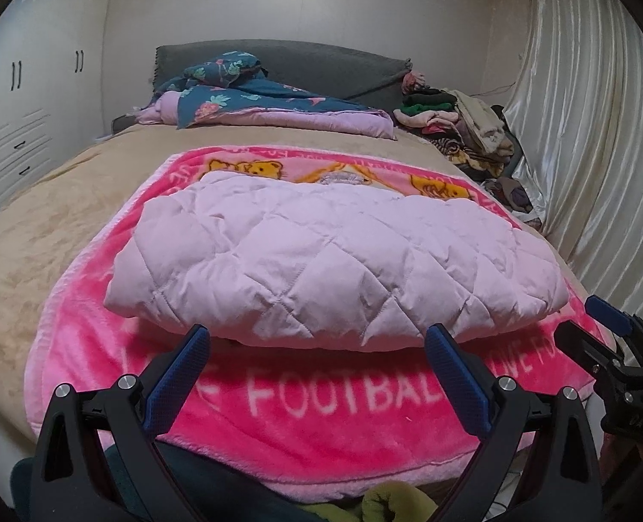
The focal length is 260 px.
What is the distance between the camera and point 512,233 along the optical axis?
1.112ft

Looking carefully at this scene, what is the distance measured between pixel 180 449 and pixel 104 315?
0.607 feet

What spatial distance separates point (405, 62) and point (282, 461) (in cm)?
260.0

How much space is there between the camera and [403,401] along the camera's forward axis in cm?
23.2

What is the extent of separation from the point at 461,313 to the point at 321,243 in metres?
0.157

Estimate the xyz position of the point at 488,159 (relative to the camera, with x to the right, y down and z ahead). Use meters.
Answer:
(1.295, -0.772, 1.631)

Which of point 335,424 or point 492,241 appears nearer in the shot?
point 335,424

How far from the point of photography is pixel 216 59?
4.049 feet

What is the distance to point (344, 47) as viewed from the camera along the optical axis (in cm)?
172.5

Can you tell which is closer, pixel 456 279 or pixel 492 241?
pixel 456 279

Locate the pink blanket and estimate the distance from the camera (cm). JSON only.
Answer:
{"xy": [317, 428], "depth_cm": 20.3}

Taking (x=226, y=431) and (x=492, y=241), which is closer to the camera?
(x=226, y=431)

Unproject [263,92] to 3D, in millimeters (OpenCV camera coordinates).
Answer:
(-341, -995, 1297)

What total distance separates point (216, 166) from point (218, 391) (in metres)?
0.594

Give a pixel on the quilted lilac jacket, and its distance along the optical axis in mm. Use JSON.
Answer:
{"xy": [334, 265], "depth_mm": 219}

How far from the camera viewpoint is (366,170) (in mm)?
735

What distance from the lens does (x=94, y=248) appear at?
31.7 cm

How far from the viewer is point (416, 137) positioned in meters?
1.648

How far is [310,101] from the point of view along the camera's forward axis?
1314 millimetres
